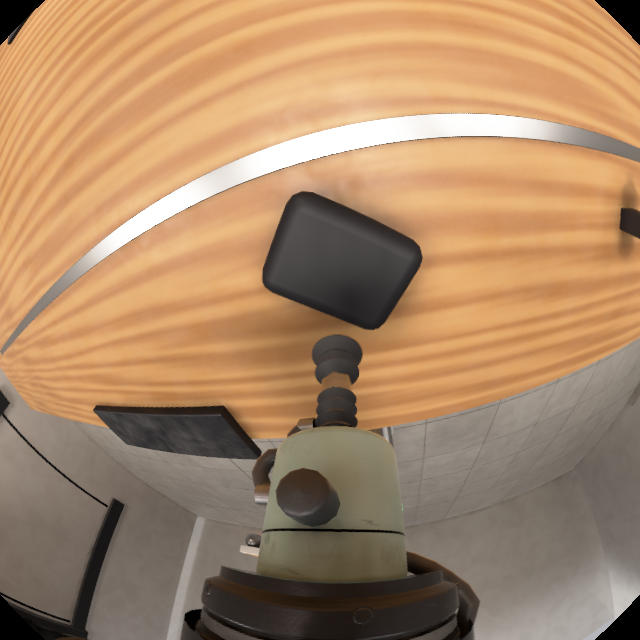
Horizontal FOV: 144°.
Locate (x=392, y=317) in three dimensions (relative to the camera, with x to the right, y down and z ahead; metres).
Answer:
(0.079, -0.003, 0.269)

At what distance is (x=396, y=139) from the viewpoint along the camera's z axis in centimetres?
17.2

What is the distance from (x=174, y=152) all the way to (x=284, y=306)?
204mm

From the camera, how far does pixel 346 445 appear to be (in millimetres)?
61

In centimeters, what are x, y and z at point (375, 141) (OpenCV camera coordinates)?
(4.7, -15.1, 17.5)

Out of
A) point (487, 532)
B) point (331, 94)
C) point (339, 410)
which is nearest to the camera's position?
point (339, 410)

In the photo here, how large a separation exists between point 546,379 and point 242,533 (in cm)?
643.1

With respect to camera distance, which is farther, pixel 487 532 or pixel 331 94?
pixel 487 532

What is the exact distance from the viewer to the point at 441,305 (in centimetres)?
25.7

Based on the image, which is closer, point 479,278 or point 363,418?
point 479,278

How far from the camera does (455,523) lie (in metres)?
3.279

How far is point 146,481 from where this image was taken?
3456 millimetres

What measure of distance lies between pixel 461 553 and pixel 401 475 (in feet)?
10.845

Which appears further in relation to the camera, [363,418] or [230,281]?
[363,418]

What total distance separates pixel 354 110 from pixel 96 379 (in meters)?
0.651

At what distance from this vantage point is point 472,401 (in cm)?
34.0

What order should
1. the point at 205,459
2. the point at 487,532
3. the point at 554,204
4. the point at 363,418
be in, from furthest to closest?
the point at 487,532, the point at 205,459, the point at 363,418, the point at 554,204

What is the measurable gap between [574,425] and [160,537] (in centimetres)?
737.4

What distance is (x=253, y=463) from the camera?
2.115 meters

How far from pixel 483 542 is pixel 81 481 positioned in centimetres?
713.5

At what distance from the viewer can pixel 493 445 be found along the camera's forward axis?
1833mm

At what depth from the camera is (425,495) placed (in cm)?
250.7

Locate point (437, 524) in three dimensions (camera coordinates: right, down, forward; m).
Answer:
(2.269, 3.949, 3.408)
